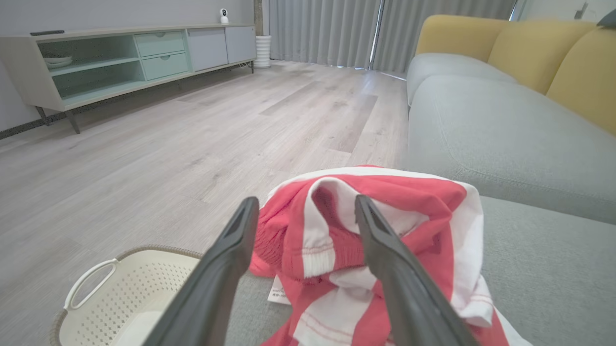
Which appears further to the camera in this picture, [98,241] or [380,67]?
[380,67]

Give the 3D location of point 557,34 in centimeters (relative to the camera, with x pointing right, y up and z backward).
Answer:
(130.6, 72.7, -121.6)

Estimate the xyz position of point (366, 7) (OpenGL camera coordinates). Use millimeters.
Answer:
(749, 2111, -3111)

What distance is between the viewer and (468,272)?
153 millimetres

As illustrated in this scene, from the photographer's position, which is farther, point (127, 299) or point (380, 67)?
point (380, 67)

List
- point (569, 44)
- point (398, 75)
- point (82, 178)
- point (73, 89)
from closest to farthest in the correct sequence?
point (82, 178) → point (569, 44) → point (73, 89) → point (398, 75)

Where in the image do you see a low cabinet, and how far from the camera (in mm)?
(113, 58), 1510 mm

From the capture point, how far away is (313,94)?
2.204 metres

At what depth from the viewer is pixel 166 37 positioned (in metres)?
1.721

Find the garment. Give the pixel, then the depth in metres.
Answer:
(409, 216), 0.151 metres

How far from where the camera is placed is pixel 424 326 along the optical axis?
0.053m

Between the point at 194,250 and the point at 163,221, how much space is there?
18.5 centimetres

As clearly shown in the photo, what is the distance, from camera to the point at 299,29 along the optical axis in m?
3.502

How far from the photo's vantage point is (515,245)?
26.7 cm

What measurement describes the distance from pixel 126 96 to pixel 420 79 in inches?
87.35

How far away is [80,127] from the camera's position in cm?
139.7

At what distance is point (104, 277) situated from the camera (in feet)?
1.539

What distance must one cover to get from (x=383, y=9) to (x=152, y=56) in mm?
2776

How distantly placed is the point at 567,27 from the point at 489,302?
1811 mm

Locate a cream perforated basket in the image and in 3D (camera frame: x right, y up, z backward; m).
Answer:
(118, 300), at (-0.410, -0.276, -0.489)
